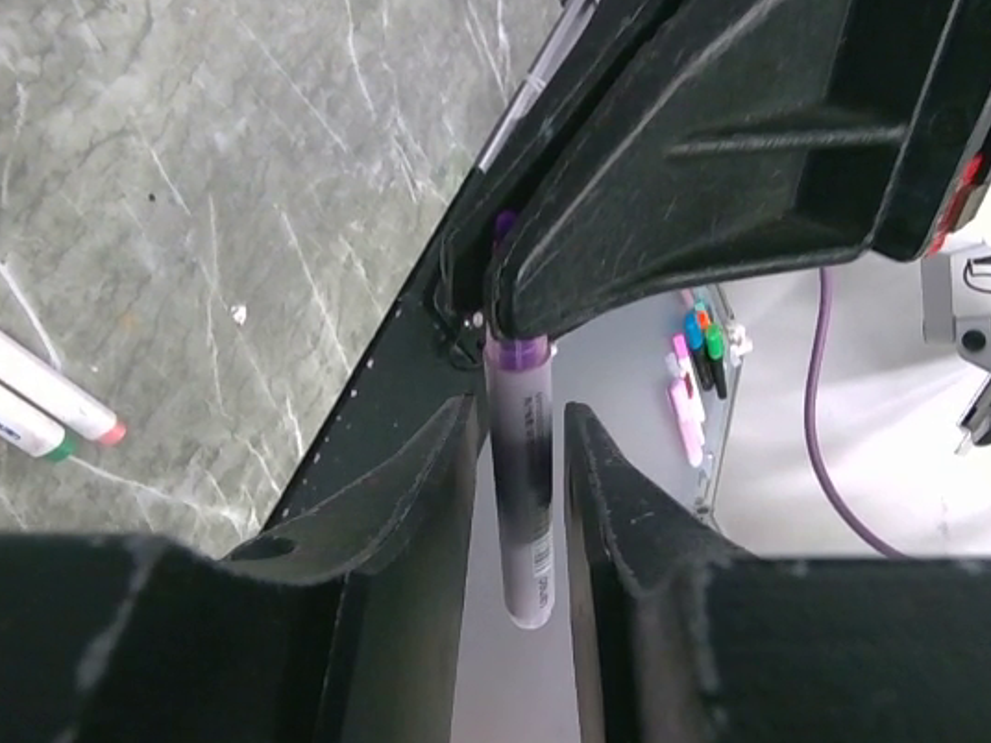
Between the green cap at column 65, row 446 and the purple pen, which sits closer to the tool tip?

The purple pen is closer.

